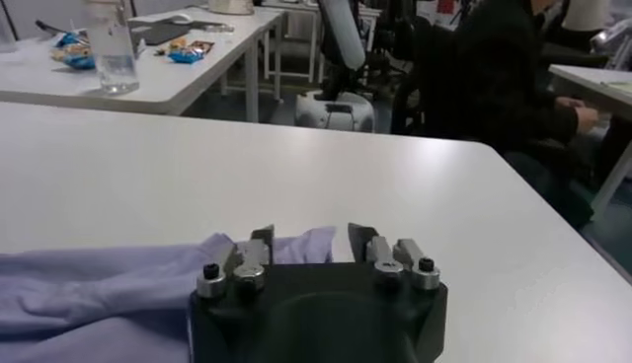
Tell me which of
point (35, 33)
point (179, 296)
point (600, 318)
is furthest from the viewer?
point (35, 33)

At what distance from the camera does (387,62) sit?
3.54 m

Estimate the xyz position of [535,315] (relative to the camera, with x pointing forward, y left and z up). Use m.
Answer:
(0.272, -0.181, -0.109)

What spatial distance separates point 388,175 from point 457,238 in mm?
135

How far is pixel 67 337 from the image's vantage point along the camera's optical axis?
212 millimetres

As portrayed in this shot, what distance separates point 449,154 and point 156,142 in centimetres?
44.9

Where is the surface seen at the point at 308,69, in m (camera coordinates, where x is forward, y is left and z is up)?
(3.969, 0.134, 1.405)

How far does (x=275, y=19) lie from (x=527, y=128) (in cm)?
163.4

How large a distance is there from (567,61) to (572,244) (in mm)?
1904

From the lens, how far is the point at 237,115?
8.994ft

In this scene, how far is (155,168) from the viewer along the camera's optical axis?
16.33 inches

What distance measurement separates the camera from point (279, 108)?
2.94 metres

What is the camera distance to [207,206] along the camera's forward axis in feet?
1.18

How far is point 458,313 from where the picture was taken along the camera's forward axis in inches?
10.57

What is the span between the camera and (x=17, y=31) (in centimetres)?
170.5

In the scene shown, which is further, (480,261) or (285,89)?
(285,89)

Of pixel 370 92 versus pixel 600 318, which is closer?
pixel 600 318

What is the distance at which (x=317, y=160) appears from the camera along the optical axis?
1.544 feet

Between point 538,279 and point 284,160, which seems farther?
point 284,160

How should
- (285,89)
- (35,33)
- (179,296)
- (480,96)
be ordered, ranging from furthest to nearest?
(285,89) → (35,33) → (480,96) → (179,296)

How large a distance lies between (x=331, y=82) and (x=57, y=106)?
192.7cm

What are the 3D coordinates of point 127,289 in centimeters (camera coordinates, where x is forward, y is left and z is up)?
(23.5, 13.9, -7.5)

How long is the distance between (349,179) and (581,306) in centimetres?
26.8
